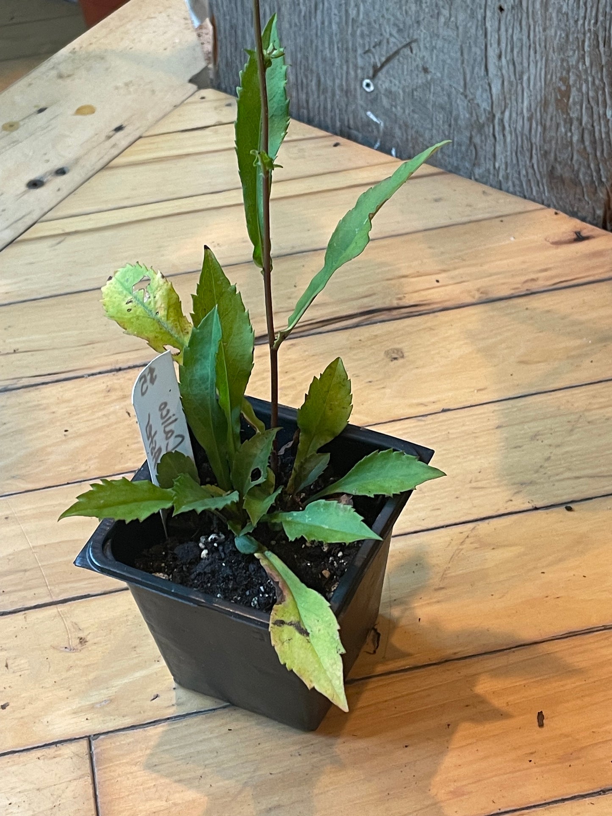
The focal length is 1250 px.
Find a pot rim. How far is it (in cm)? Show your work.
Position in the image: (258, 618)
Edge pixels: (77, 564), (429, 461)
Apparent size = √((429 - 77)² + (564 - 461)²) = 367 px
Physical size ≈ 12.5 cm
Distance from the camera = focal length × physical size / apparent size = 1250 × 12.5 / 367 = 42.6 cm
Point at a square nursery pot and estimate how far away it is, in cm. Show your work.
Position in the image: (242, 632)
Edge pixels: (161, 648), (433, 453)
Apparent size = √((433 - 161)² + (648 - 453)²) = 335 px
Physical size ≈ 12.1 cm
Distance from the camera = focal length × physical size / apparent size = 1250 × 12.1 / 335 = 45.1 cm
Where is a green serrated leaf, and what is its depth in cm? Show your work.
Position in the image: (253, 130)
Edge pixels: (253, 259), (275, 15)
Apparent size = √((275 - 253)² + (259 - 15)²) = 245 px
Physical size ≈ 7.8 cm
Distance from the camera = focal length × physical size / apparent size = 1250 × 7.8 / 245 = 39.8 cm
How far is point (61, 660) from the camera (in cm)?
50.9
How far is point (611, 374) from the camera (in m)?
0.61
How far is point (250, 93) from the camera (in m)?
0.39
